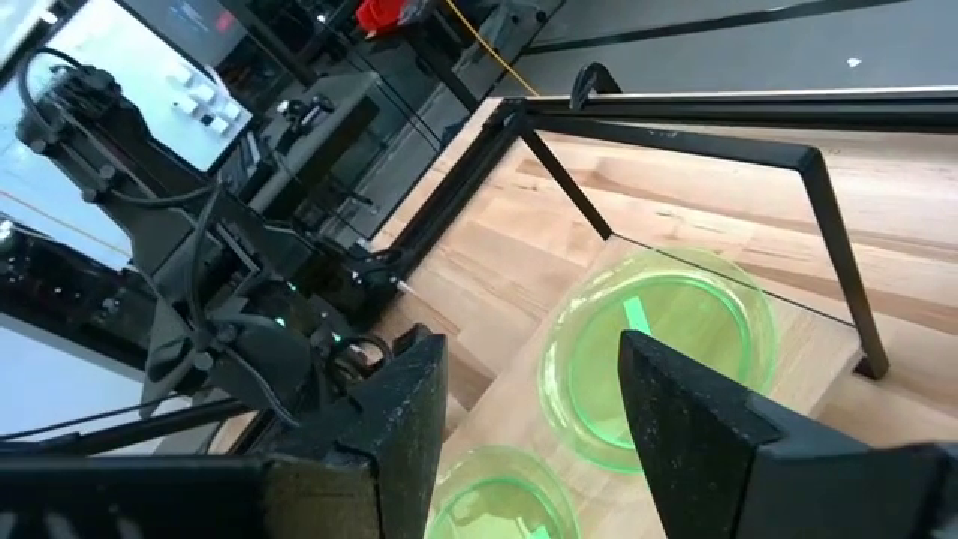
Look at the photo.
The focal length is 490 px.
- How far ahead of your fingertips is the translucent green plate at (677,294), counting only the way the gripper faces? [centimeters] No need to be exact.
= 21
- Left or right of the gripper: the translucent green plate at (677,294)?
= right
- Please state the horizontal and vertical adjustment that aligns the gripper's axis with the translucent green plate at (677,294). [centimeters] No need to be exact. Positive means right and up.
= [12, -8]
